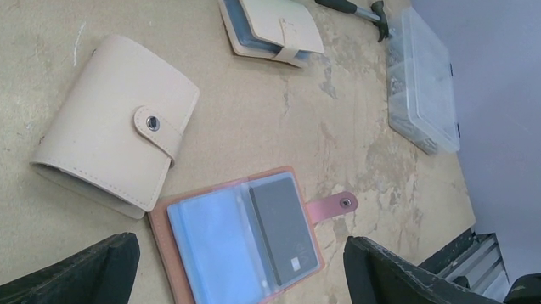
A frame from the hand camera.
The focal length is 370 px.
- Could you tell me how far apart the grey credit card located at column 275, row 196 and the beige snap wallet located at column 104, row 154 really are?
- 15.6 cm
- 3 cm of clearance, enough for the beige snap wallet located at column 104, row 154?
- nope
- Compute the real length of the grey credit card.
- 8.8 cm
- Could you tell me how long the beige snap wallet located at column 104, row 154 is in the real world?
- 10.5 cm
